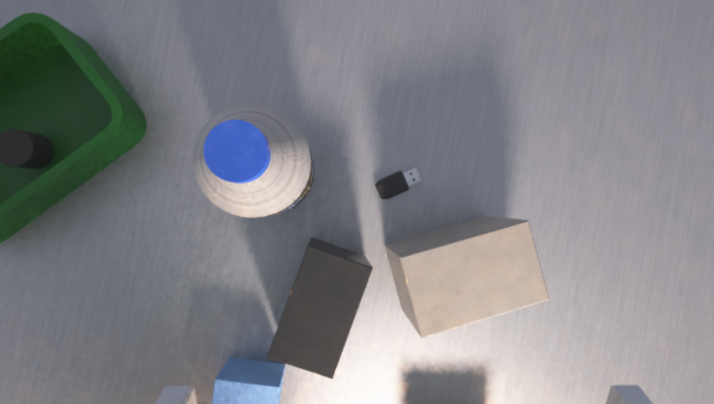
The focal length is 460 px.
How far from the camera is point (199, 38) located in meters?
0.369

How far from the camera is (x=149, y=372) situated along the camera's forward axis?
36.7cm

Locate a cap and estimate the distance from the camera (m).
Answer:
[23,149], 0.334 m

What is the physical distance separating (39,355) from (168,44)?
0.264 metres

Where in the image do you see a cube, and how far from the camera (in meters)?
(247, 391), 0.327 meters

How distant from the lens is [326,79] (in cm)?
37.6

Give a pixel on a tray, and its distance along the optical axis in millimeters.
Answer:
[49, 107], 359 millimeters

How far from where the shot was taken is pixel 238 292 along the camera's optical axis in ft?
1.219

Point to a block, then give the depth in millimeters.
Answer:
(467, 273), 301 millimeters

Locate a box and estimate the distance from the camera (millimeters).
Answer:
(320, 309), 308 millimeters

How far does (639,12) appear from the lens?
0.393 meters

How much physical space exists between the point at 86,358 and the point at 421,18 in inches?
15.15

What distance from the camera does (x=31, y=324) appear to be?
362 mm

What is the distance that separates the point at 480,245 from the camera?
30.1 centimetres

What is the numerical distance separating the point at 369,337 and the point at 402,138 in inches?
6.61

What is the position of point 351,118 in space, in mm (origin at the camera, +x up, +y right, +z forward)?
(69, -5, 377)

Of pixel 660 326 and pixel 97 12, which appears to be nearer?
pixel 97 12

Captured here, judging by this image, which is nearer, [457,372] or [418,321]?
[418,321]

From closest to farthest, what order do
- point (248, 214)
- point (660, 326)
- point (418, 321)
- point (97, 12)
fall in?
point (248, 214)
point (418, 321)
point (97, 12)
point (660, 326)

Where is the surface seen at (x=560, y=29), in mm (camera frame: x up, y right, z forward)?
(149, 176, 389)

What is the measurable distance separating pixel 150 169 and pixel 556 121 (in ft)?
1.113

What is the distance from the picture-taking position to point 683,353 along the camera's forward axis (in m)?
0.396

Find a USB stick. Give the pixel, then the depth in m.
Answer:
[396,183], 0.371 m
